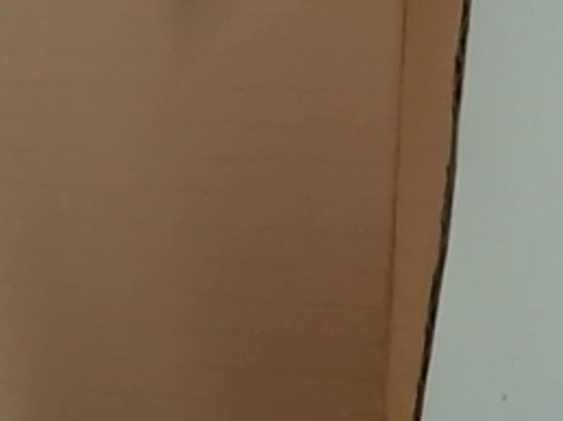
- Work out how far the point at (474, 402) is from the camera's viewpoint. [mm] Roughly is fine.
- about 258mm
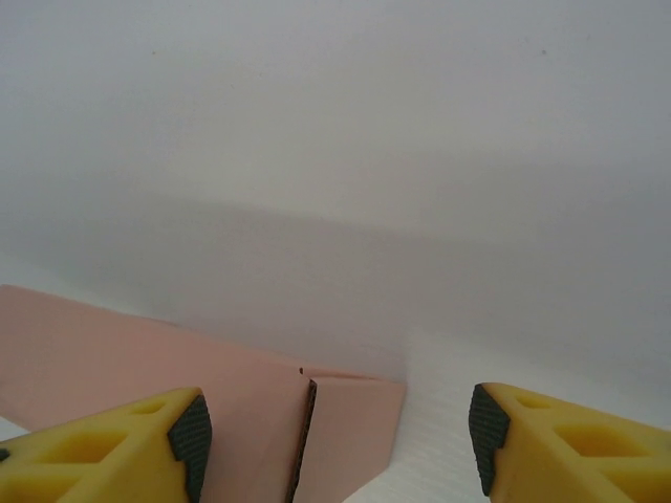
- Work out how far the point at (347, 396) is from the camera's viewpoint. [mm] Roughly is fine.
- about 130mm
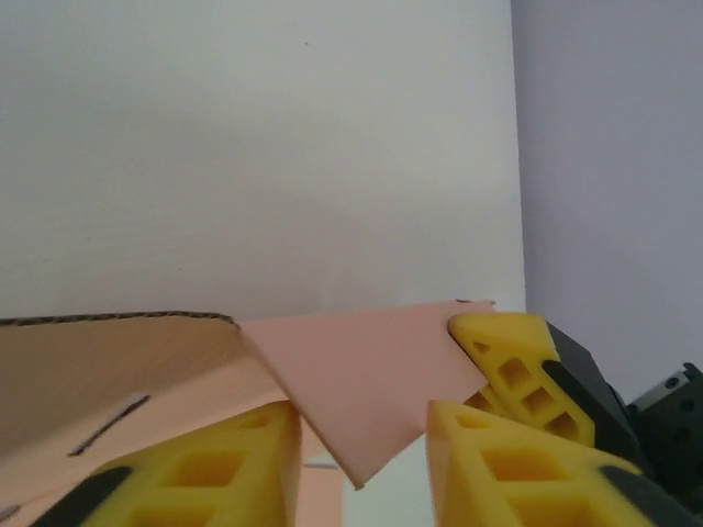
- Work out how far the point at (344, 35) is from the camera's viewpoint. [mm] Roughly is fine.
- about 289mm
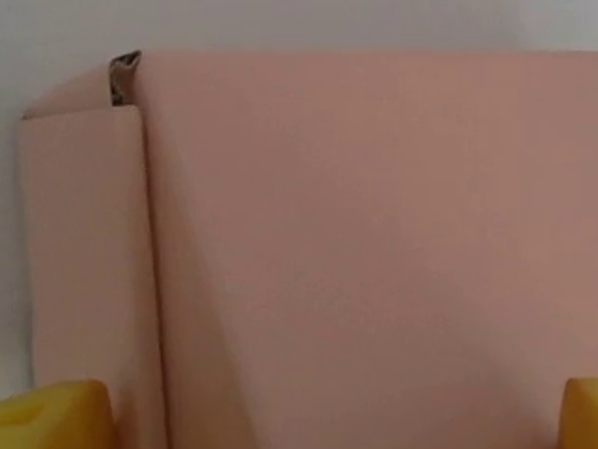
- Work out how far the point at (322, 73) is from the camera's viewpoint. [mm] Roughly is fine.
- about 105mm
